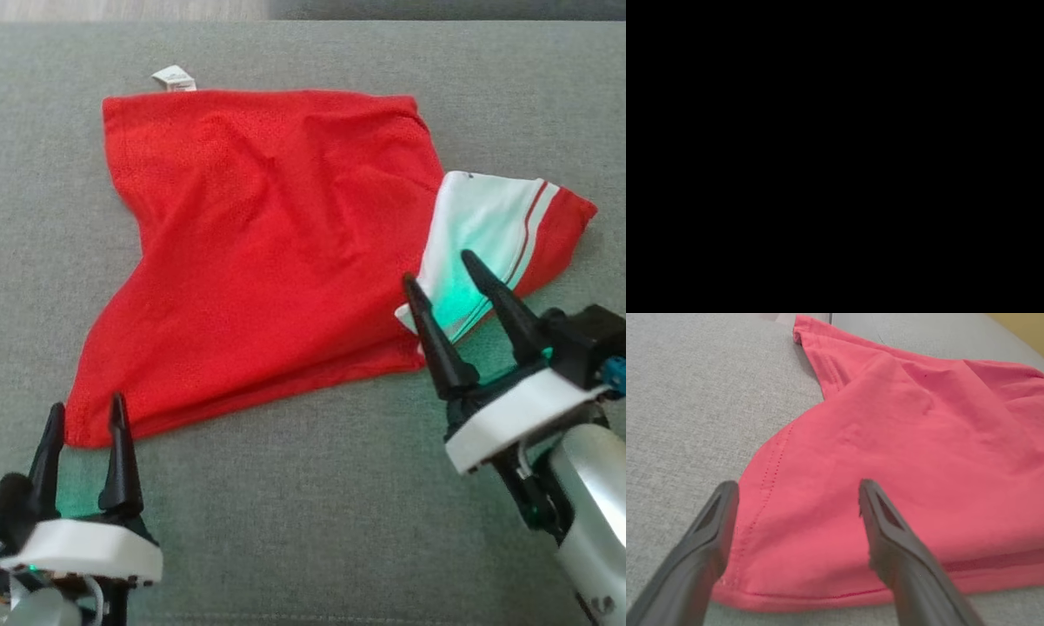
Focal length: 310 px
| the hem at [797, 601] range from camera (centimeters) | 11.6 |
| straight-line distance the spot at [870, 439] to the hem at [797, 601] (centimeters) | 10.8 |
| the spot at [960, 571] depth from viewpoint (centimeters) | 16.0 |
